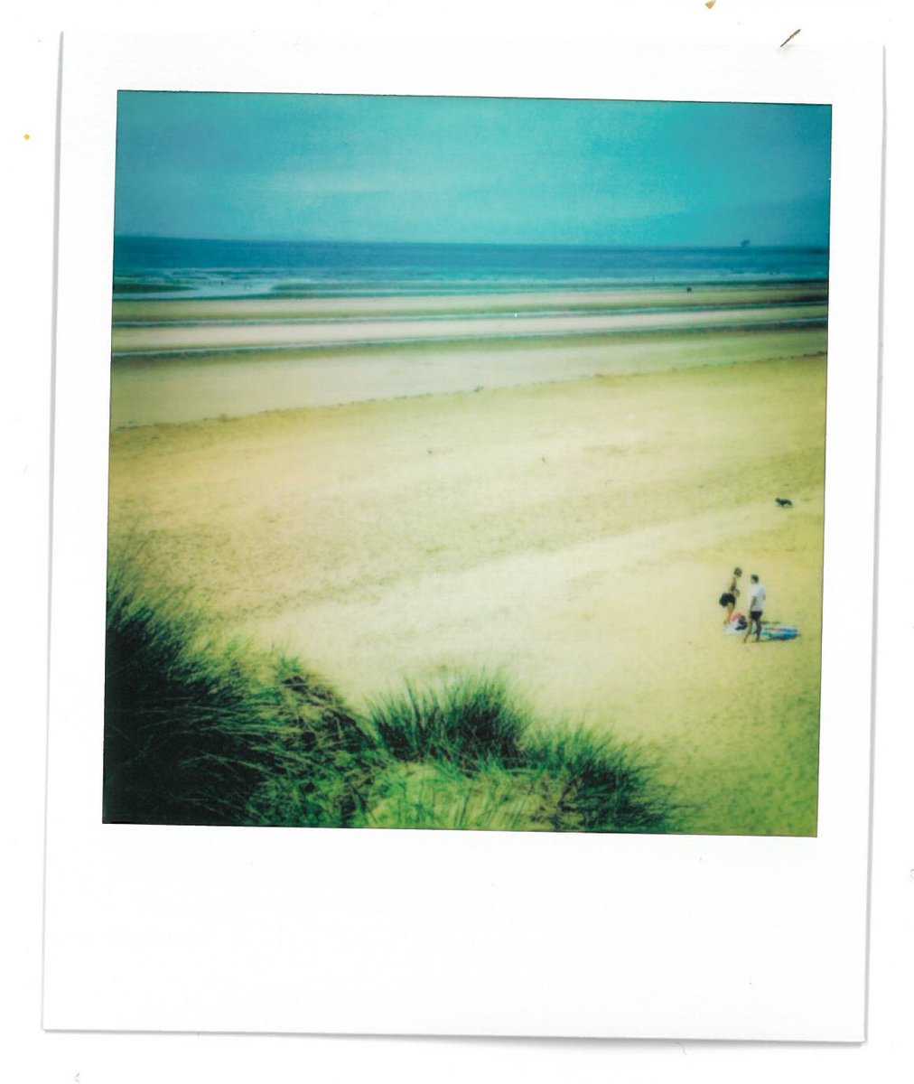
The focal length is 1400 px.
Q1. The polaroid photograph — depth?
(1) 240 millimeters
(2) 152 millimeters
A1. (2) 152 millimeters

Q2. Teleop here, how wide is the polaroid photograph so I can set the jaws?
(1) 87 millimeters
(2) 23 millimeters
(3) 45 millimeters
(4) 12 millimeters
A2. (1) 87 millimeters

